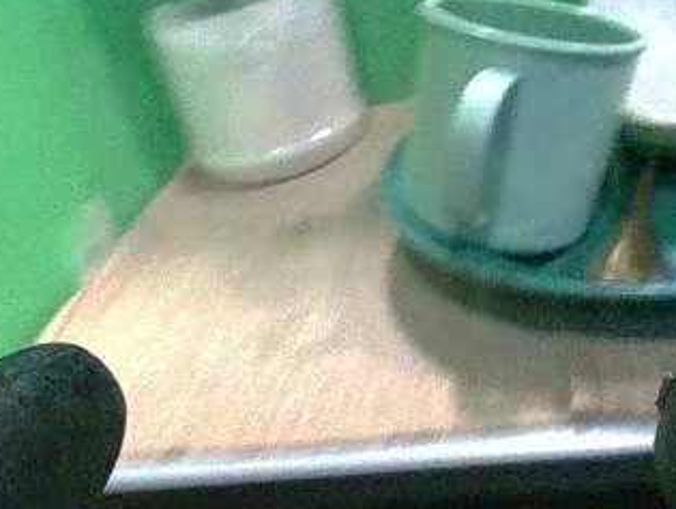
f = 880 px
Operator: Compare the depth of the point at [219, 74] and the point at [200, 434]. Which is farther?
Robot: Of the point at [219, 74] and the point at [200, 434], the more remote from the camera is the point at [219, 74].
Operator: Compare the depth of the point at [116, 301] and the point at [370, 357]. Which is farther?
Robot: Of the point at [116, 301] and the point at [370, 357], the more remote from the camera is the point at [116, 301].
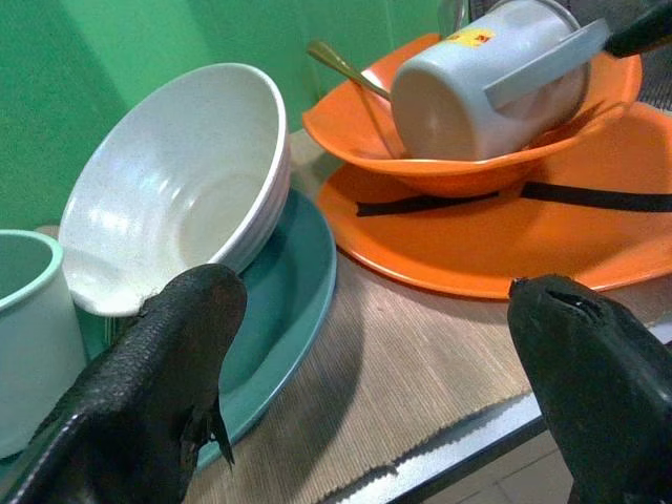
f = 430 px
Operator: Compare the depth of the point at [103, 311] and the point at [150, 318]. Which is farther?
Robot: Of the point at [103, 311] and the point at [150, 318], the more remote from the camera is the point at [103, 311].
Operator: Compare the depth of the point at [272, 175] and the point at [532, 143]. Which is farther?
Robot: Of the point at [272, 175] and the point at [532, 143], the more remote from the camera is the point at [532, 143].
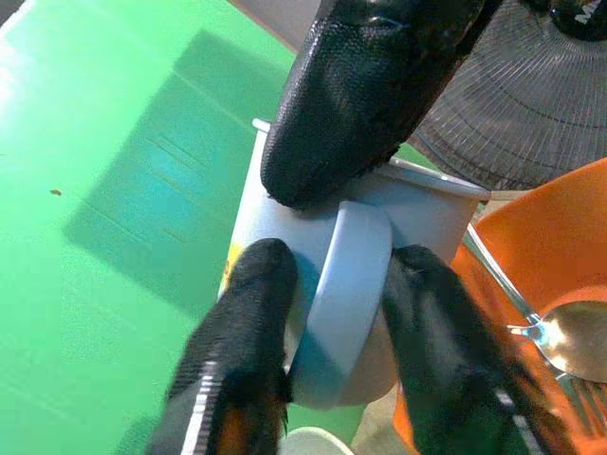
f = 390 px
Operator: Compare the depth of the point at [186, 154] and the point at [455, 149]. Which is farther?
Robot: Of the point at [186, 154] and the point at [455, 149], the more remote from the camera is the point at [455, 149].
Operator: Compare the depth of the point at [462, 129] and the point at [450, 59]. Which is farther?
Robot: Of the point at [462, 129] and the point at [450, 59], the more remote from the camera is the point at [462, 129].
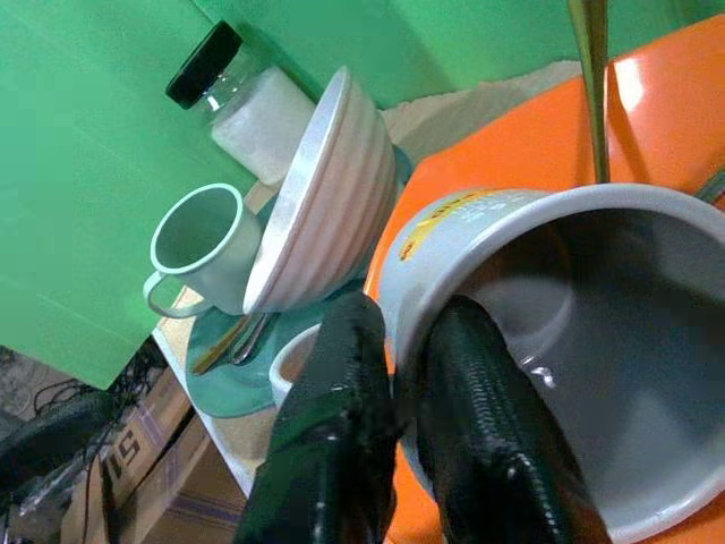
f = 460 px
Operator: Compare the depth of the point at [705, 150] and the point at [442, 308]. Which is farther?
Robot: Of the point at [705, 150] and the point at [442, 308], the more remote from the camera is the point at [705, 150].
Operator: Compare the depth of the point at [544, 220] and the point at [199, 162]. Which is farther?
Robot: Of the point at [544, 220] and the point at [199, 162], the more remote from the camera is the point at [199, 162].
